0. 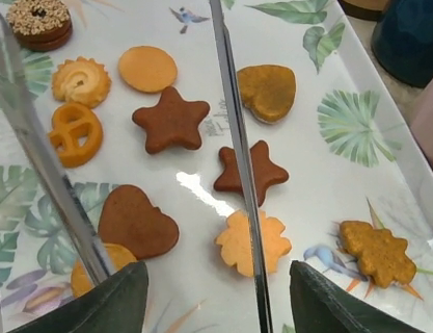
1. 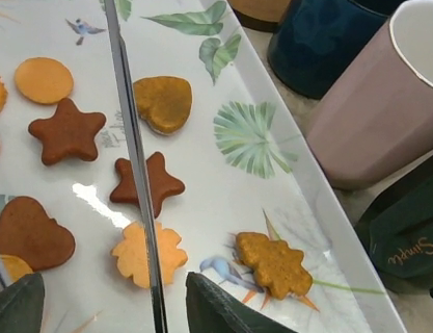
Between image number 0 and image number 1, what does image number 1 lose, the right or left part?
Left
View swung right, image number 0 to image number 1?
Yes
